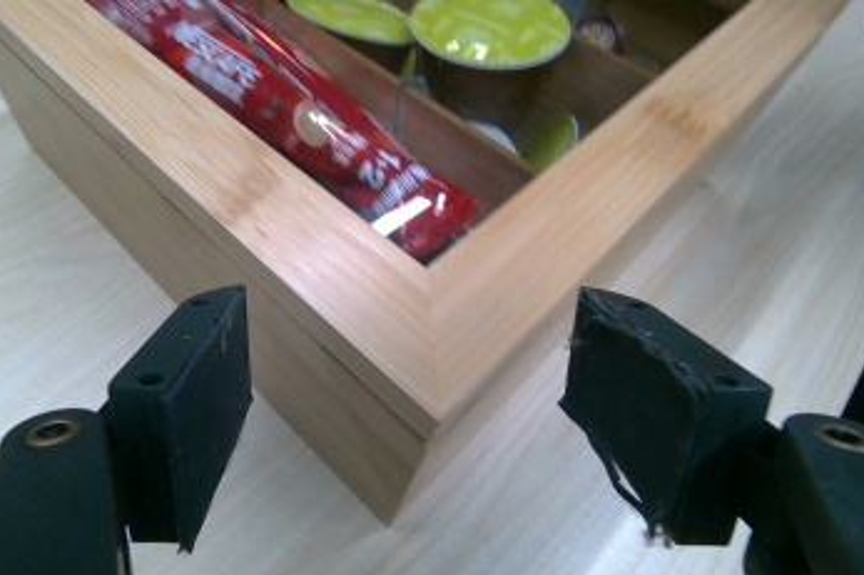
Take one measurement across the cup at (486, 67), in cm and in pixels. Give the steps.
Real size: about 4.0 cm
Edges: (422, 67), (546, 67)
Apparent size = 546 - 422 = 124 px
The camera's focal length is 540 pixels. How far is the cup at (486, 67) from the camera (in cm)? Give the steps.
Depth = focal length * real size / apparent size = 540 * 4.0 / 124 = 17.4 cm
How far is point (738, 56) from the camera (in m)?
0.165
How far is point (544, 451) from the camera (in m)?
0.181
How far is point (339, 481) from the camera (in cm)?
17.1
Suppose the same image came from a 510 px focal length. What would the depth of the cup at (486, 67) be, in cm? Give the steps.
Depth = focal length * real size / apparent size = 510 * 4.0 / 124 = 16.5 cm
